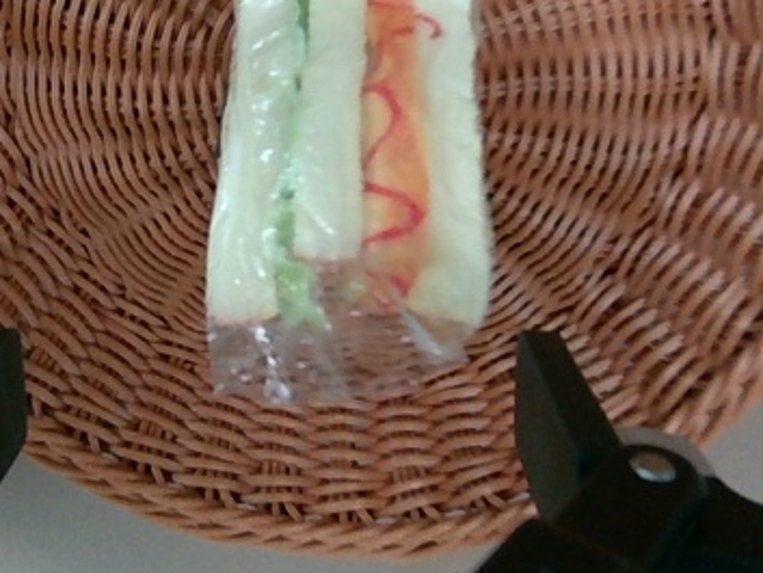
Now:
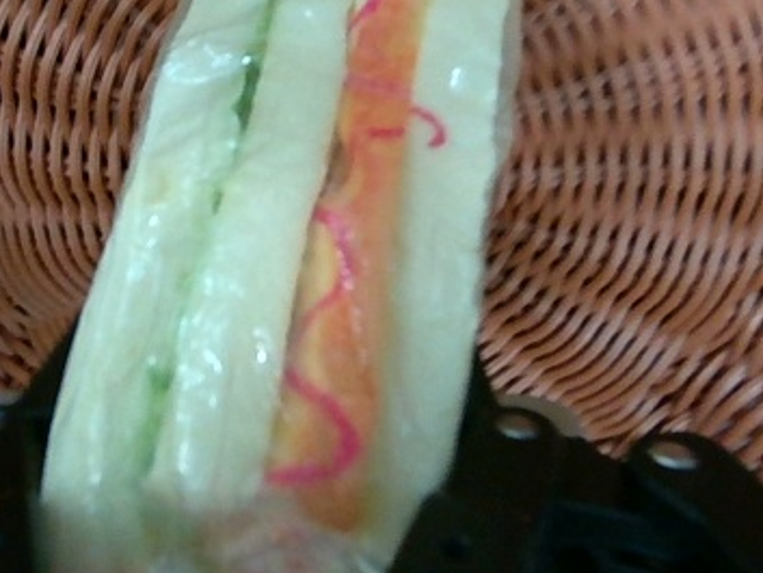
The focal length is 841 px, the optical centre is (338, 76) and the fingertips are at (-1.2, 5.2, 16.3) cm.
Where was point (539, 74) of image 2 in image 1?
[483, 6]
